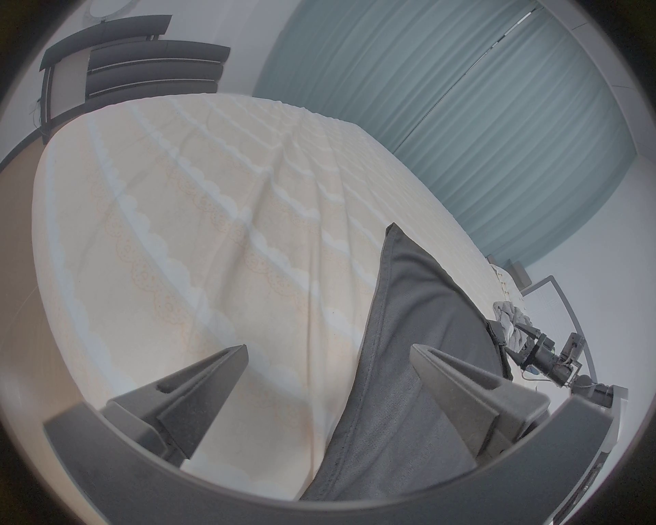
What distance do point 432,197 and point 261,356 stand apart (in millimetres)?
1192

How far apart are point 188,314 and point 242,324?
0.122 feet

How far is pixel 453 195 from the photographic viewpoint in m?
1.248

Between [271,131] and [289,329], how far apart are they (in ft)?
1.193

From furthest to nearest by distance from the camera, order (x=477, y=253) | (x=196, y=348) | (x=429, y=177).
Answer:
(x=429, y=177)
(x=477, y=253)
(x=196, y=348)

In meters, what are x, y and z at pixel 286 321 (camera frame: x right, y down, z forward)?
(-0.031, 0.046, 0.133)

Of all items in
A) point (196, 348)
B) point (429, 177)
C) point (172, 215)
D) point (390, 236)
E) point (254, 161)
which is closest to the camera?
point (196, 348)

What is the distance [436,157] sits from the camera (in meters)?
1.152

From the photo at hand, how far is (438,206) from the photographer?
2.856 ft

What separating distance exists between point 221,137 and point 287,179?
0.420 ft

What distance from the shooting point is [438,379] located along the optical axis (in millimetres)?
61

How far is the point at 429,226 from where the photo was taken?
1.657 ft

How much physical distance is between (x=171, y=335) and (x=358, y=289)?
17.2 centimetres

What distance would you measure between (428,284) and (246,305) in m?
0.286

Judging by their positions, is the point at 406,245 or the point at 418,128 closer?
the point at 406,245

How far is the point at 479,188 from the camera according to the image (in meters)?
1.116

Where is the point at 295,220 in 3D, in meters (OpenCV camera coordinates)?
(-0.035, -0.047, 0.194)

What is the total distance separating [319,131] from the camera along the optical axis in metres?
0.454

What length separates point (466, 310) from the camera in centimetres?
33.5

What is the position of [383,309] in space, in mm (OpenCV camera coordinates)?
(64, 52, 191)

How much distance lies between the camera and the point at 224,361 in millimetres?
69

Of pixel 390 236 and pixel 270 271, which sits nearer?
pixel 270 271

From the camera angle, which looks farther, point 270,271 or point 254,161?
point 254,161
